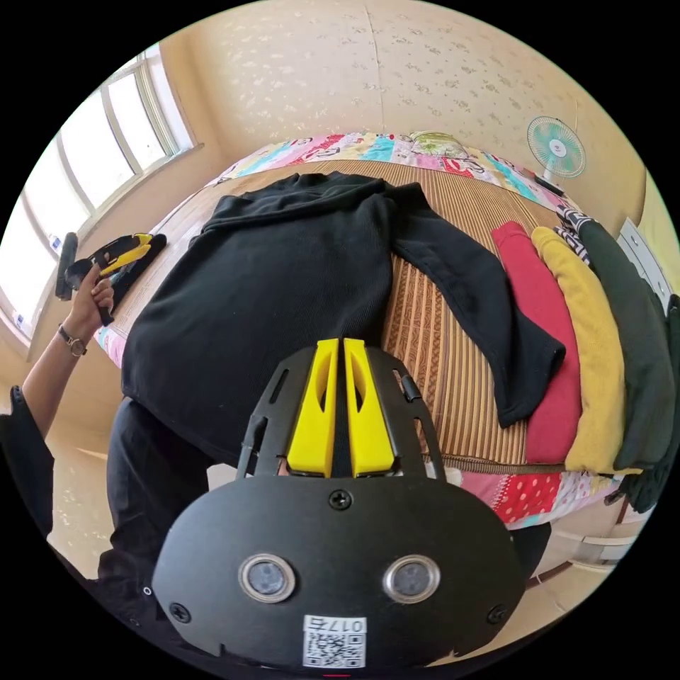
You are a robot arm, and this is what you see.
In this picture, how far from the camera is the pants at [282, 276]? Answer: 298 millimetres.
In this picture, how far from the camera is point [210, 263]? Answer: 352 millimetres.
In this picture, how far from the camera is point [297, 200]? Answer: 404 millimetres.
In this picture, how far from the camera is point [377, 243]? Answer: 308 millimetres.
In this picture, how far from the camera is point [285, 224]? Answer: 372 millimetres.
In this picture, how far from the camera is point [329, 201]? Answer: 359 millimetres.
